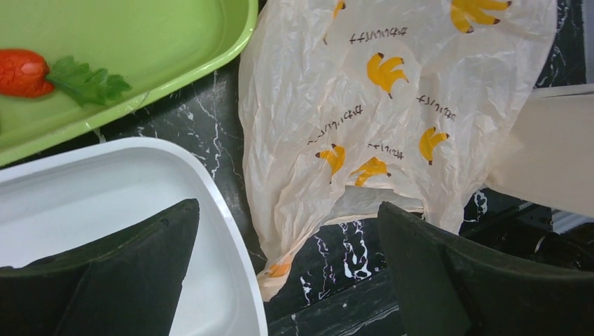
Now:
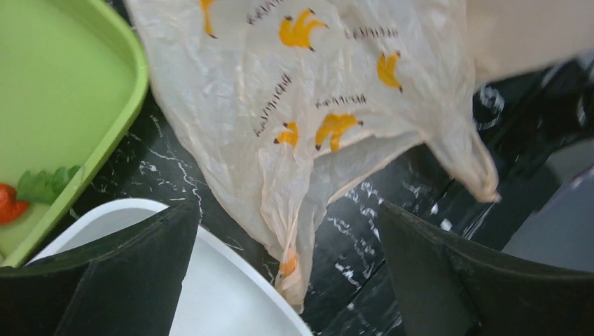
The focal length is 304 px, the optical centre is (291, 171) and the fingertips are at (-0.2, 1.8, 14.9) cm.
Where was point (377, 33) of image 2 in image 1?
[441, 109]
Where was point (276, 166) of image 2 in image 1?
[309, 177]
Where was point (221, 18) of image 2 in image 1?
[335, 27]
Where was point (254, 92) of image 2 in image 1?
[329, 108]
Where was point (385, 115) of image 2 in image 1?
[407, 177]
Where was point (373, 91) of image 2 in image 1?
[408, 152]
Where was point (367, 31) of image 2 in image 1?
[433, 103]
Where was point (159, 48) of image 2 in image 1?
[280, 27]
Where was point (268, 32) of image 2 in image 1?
[360, 59]
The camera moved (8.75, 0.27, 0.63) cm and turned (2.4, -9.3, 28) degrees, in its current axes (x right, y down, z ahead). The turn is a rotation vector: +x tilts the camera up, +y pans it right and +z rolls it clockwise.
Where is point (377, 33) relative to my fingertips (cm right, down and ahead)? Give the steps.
Same point in image 1: (441, 109)
Lens distortion: small
With the camera's turn undone = (441, 109) rotated by (-2.4, 9.3, -28) degrees = (454, 37)
Parallax in x = 454 - 377 = 77 px
Pixels from centre = 454 - 291 = 163 px
Depth = (focal length · move right - pixels from centre · move ahead) / parallax = (304 · 8.75 - 163 · 0.63) / 77 = (2660 - 102.69) / 77 = 2557.31 / 77 = 33.2 cm
Right of the camera ≈ 9.5 cm
Down from the camera ≈ -15.2 cm
Offset = (right, down, depth) - fingertips = (9.5, -15.2, 33.2) - (-0.2, 1.8, 14.9) = (9.7, -17.0, 18.3) cm
Is that point where the fingertips would close? no
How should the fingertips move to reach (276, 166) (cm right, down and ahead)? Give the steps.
Same point in image 1: (309, 177)
Lens distortion: small
With the camera's turn undone = (309, 177) rotated by (-2.4, 9.3, -28) degrees = (361, 168)
Parallax in x = 361 - 276 = 85 px
Pixels from centre = 361 - 291 = 70 px
Depth = (focal length · move right - pixels from centre · move ahead) / parallax = (304 · 8.75 - 70 · 0.63) / 85 = (2660 - 44.1) / 85 = 2615.9 / 85 = 30.8 cm
Right of the camera = (x - centre x) · depth / focal length = (276 - 291) · 30.8 / 304 = -1.5 cm
Down from the camera = (y - centre y) · depth / focal length = (166 - 171) · 30.8 / 304 = -0.5 cm
Offset = (right, down, depth) - fingertips = (-1.5, -0.5, 30.8) - (-0.2, 1.8, 14.9) = (-1.3, -2.3, 15.9) cm
Is that point where the fingertips would close? no
